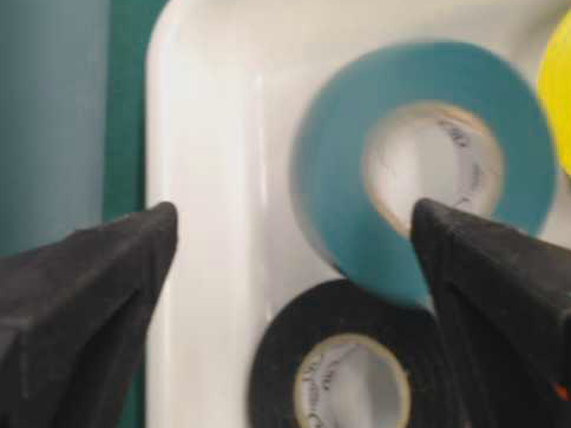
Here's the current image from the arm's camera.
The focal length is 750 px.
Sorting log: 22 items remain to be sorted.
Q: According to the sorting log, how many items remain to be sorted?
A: 22 items
Q: Give the depth of the black roll at (353, 376) relative to the camera. Use mm. Roughly is fine. Leave out the unit.
A: 229
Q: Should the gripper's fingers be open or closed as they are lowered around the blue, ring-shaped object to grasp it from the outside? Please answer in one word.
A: Open
Q: Report the depth difference of the point at (78, 104) with respect to the point at (196, 297). Use mm. Roughly is fine. Leave out the unit.
A: 42
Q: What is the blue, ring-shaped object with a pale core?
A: A roll of tape
Q: In the actual world, the point at (196, 297) is how far from the black roll at (353, 376)? Use mm. Roughly is fine. Leave out the unit.
A: 54
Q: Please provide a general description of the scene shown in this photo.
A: A white container holds a blue roll of tape and a black roll of tape, with part of a yellow object visible at the upper right. Two dark gripper fingers enter from the left and right sides, and a blue-green surface lies to the left of the container.
